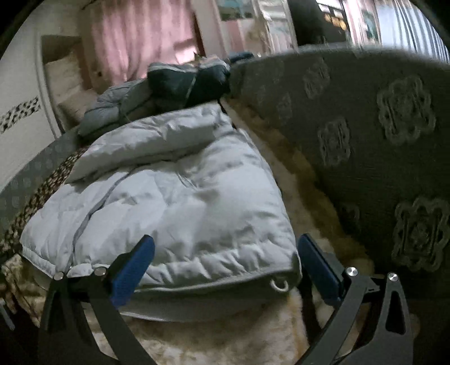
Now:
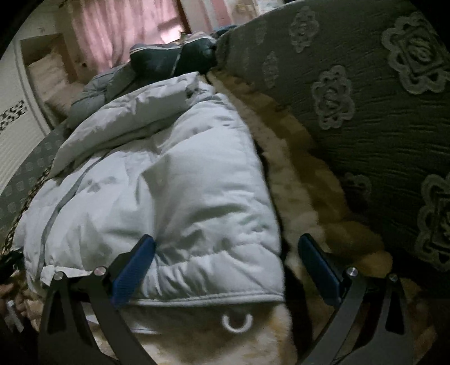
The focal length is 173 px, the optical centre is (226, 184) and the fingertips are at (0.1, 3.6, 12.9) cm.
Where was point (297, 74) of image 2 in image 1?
[307, 118]
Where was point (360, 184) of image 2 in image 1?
[351, 211]
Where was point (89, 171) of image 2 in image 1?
[119, 184]
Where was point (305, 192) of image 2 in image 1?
[309, 216]
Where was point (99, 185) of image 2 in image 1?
[135, 199]
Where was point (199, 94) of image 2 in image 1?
[221, 126]
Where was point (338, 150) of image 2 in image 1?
[335, 184]
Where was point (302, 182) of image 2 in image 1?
[307, 208]
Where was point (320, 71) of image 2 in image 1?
[326, 118]
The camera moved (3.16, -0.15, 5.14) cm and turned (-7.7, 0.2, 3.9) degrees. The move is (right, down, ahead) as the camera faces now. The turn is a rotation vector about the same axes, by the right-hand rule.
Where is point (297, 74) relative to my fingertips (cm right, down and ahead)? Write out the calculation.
In image 1: (307, 118)
Lens distortion: too large to triangulate
Depth by eye ≈ 20.7 cm
Right of the camera ≈ 10.8 cm
Down from the camera ≈ -16.7 cm
From the fingertips = (right, down, depth) − fingertips = (10.8, -16.7, 20.7) − (0.1, 3.6, 12.9) = (10.7, -20.3, 7.8) cm
Would closing now pinch that exact spot? no
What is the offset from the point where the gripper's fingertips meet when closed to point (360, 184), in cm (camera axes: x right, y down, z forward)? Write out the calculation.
In image 1: (351, 211)
Lens distortion: too large to triangulate
Depth by eye ≈ 13.9 cm
Right of the camera ≈ 13.9 cm
Down from the camera ≈ -0.1 cm
From the fingertips = (right, down, depth) − fingertips = (13.9, -0.1, 13.9) − (0.1, 3.6, 12.9) = (13.8, -3.7, 1.0) cm
Would closing now pinch that exact spot? no
